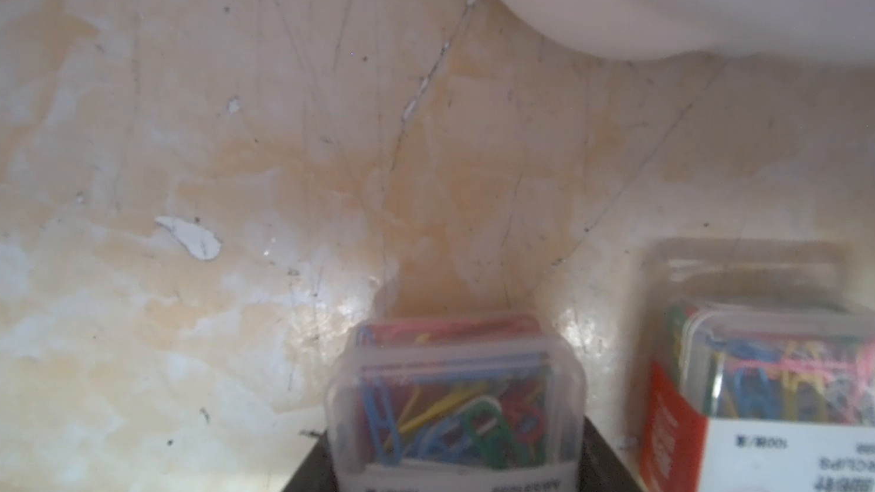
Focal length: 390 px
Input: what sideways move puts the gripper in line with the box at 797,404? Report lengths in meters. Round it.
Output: right 0.07
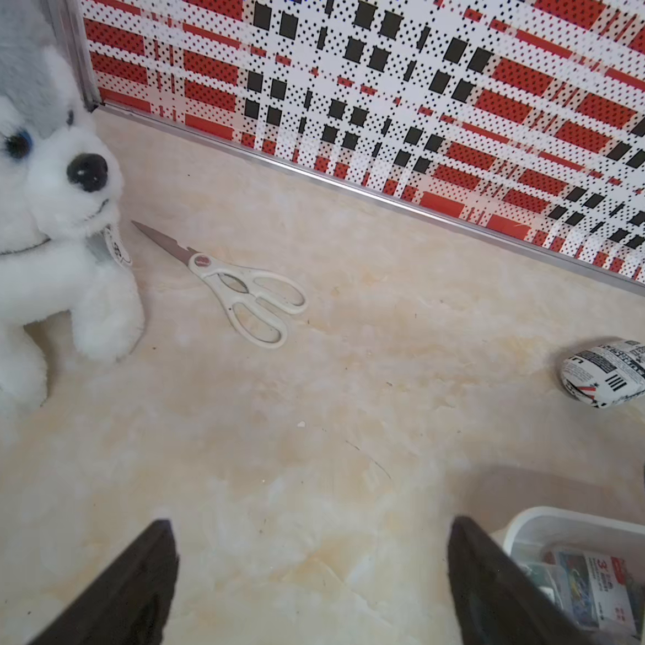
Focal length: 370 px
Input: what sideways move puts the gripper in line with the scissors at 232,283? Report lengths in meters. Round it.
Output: left 0.08
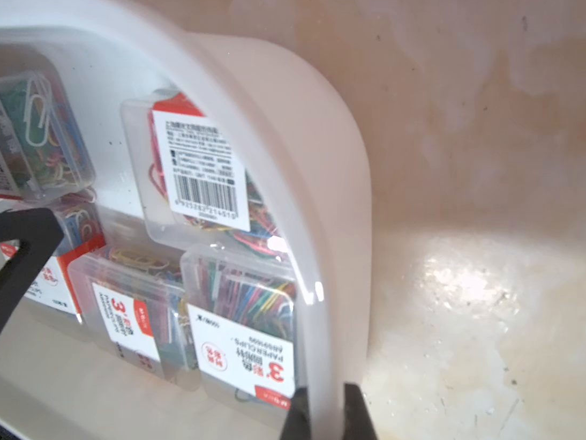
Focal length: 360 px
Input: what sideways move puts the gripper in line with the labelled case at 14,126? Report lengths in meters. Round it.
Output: left 0.13
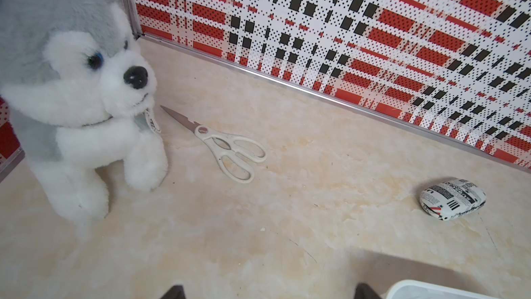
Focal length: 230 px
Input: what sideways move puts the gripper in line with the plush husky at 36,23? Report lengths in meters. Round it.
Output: left 0.14
